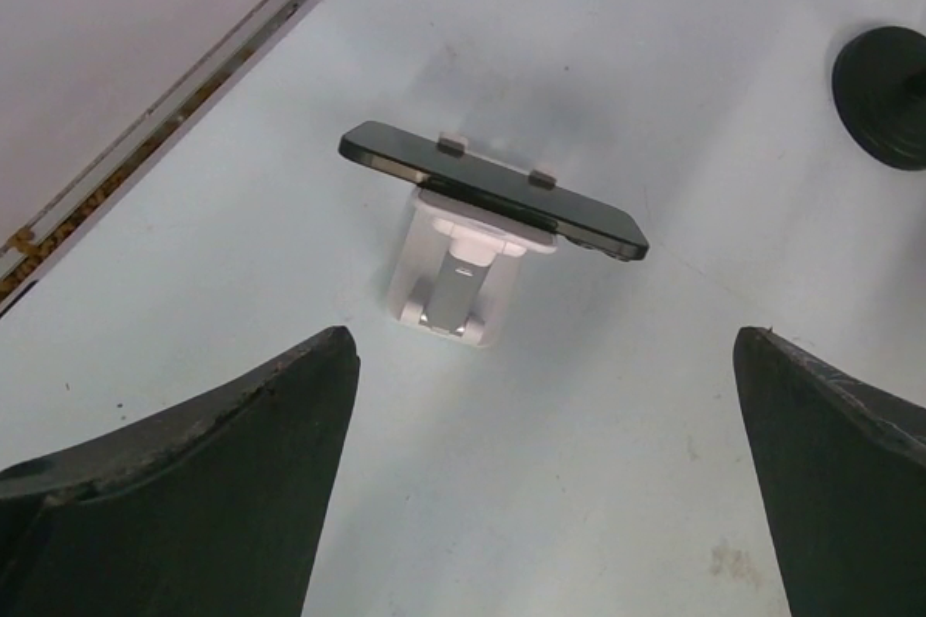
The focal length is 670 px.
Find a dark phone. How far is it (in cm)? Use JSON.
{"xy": [378, 144], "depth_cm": 29.5}
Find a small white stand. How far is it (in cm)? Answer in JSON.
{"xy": [465, 245], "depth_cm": 30.1}
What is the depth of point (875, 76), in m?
0.481
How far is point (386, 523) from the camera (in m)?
0.347
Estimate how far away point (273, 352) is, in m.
0.352
